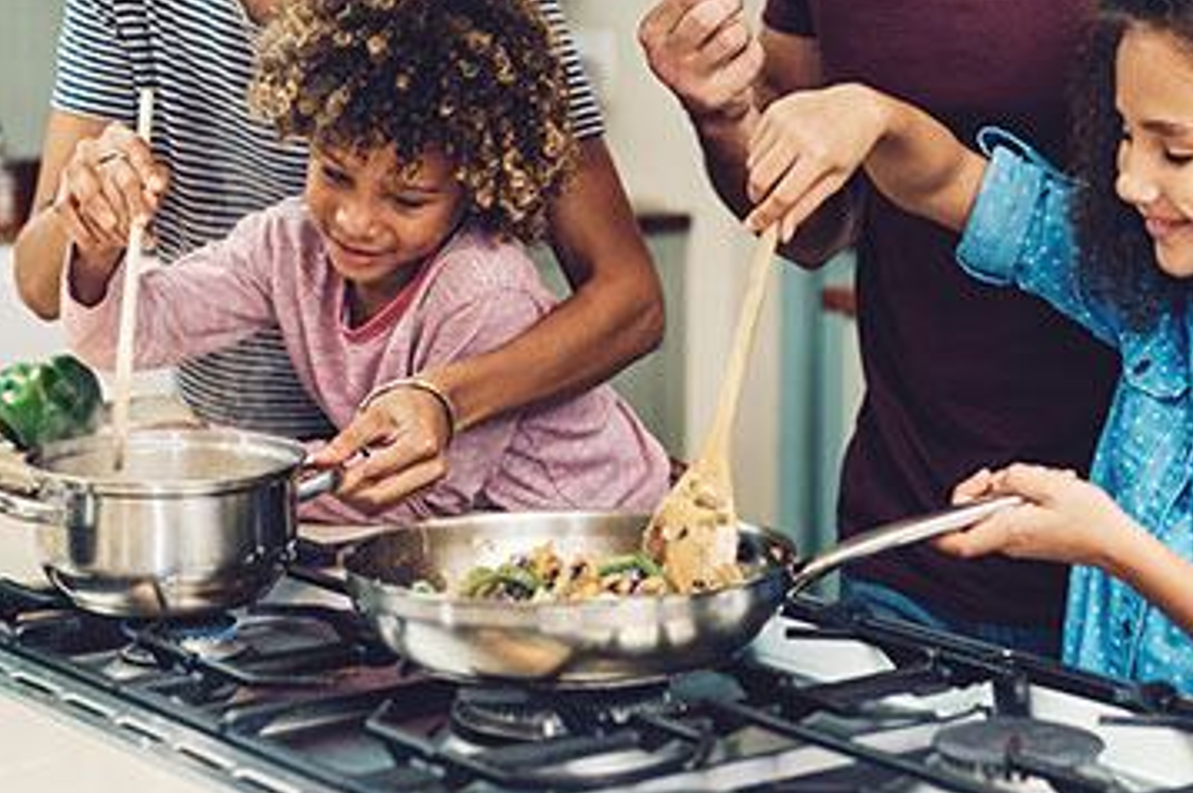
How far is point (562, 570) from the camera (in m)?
1.38
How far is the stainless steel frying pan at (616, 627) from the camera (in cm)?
125.8
